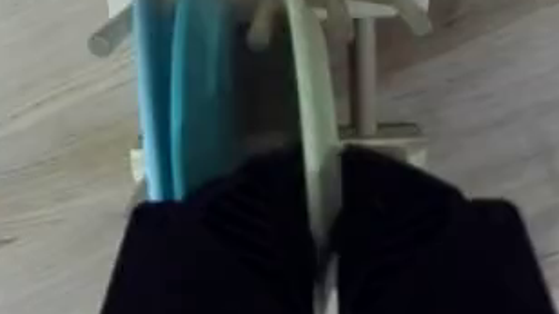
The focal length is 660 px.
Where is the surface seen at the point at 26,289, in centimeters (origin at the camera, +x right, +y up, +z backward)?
(-12.1, -6.3, -33.2)

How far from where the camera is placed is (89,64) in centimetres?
28.6

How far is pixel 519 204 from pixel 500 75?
6.5 centimetres

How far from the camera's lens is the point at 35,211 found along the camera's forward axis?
315mm

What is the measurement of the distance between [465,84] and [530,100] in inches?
1.20

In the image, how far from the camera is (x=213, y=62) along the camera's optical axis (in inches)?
8.44

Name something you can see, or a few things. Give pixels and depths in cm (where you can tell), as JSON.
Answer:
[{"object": "paler light-blue plate", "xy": [149, 73], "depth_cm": 19.7}, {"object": "dish rack", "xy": [371, 68], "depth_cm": 27.7}, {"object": "cream-yellow plate", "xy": [304, 111]}]

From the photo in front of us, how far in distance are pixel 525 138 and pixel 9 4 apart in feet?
0.751

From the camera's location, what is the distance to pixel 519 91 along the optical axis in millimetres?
285

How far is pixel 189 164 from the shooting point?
0.203 meters

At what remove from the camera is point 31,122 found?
29.7cm

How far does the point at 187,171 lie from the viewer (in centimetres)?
20.3

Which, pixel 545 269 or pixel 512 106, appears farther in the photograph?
pixel 545 269

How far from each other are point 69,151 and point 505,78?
0.195m

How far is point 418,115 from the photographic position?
291mm

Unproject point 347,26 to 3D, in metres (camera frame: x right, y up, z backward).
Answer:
(0.028, 0.053, -0.266)
